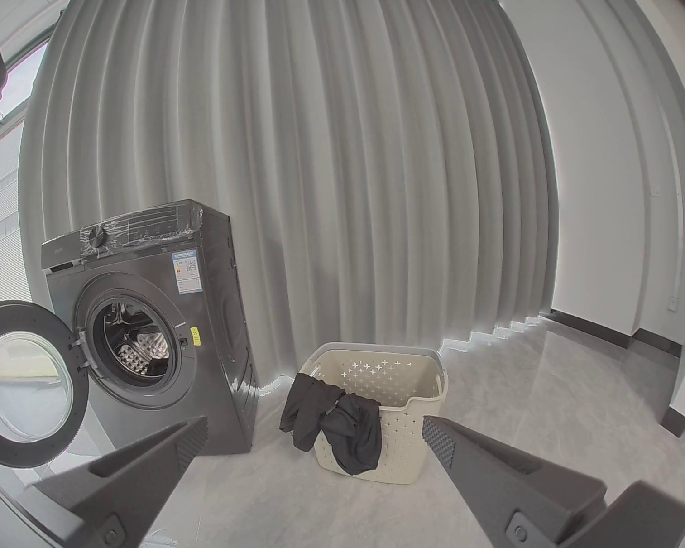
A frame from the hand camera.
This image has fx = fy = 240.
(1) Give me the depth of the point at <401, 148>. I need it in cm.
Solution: 106.4 centimeters.
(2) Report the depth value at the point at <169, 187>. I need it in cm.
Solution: 88.4 centimeters.
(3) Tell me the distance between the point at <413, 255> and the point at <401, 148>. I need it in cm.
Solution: 52.2 centimeters.
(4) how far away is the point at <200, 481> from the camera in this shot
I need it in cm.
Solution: 48.8 centimeters.
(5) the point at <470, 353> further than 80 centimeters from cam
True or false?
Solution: True.
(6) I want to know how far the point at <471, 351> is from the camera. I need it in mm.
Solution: 1282 millimeters.
